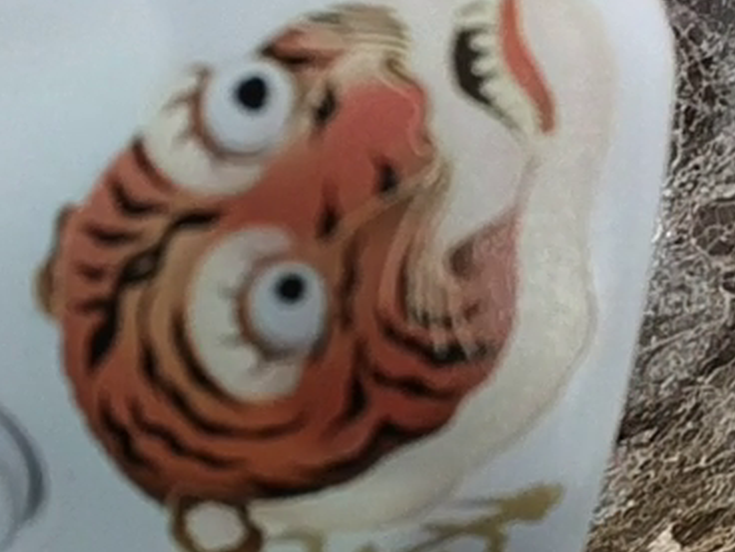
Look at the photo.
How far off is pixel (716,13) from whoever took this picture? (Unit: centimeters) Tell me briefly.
Seen from the camera, pixel (716,13) lies at a depth of 11.8 cm.
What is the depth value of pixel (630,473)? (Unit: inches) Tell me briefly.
The camera is separated from pixel (630,473) by 6.5 in.
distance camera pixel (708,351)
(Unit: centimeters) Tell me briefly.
The range from the camera to pixel (708,351) is 15.2 cm.
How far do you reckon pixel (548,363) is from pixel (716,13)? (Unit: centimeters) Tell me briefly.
The actual distance between pixel (548,363) and pixel (716,13) is close to 11.5 cm.
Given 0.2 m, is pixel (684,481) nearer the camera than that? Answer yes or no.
yes
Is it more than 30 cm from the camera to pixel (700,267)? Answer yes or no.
no
